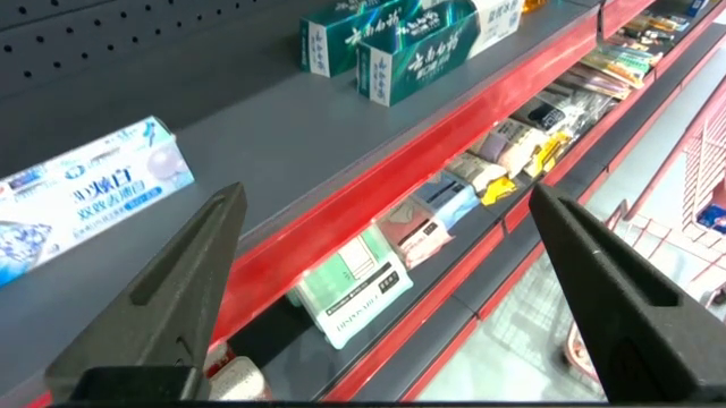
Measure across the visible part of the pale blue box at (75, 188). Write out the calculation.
Physical span ≈ 5.2 cm
Opposite edges: (58, 157), (99, 232)
Span in pixels = √((99 − 58)² + (232 − 157)²) = 85 px
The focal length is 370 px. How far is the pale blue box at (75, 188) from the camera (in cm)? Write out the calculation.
Distance from the camera = focal length × physical span ÷ span in pixels = 370 × 5.2 ÷ 85 = 22.6 cm
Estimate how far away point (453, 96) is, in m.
0.328
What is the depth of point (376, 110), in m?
0.317
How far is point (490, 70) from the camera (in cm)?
35.7
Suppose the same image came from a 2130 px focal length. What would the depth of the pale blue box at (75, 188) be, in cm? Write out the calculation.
Distance from the camera = focal length × physical span ÷ span in pixels = 2130 × 5.2 ÷ 85 = 130.3 cm
